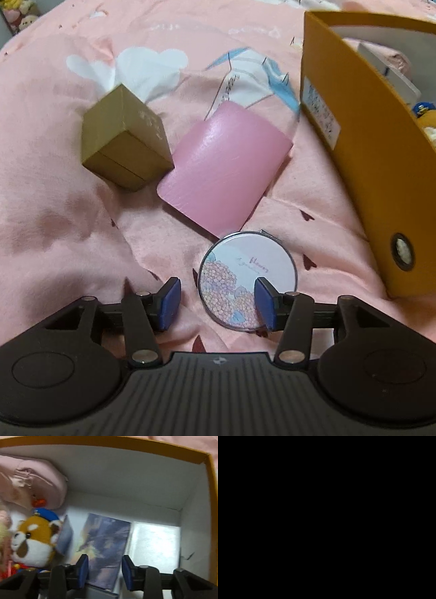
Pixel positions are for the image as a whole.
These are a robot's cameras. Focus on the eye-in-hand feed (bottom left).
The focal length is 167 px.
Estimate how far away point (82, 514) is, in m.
0.238
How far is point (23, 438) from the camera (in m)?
0.176
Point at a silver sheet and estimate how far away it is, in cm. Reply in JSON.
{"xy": [155, 545], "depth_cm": 18.6}
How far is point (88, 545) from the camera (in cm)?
20.0
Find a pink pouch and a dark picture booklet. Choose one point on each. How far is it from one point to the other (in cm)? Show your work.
Pink pouch: pixel (28, 481), depth ≈ 19.5 cm
Dark picture booklet: pixel (106, 545), depth ≈ 19.7 cm
Gap in the image plane ≈ 12.8 cm
Depth gap = 19.7 − 19.5 = 0.2 cm
Straight-line distance = √(gap in the image plane² + depth gap²) = √(12.8² + 0.2²) = 12.8 cm
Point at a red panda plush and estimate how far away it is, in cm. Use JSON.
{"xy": [35, 541], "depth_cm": 17.0}
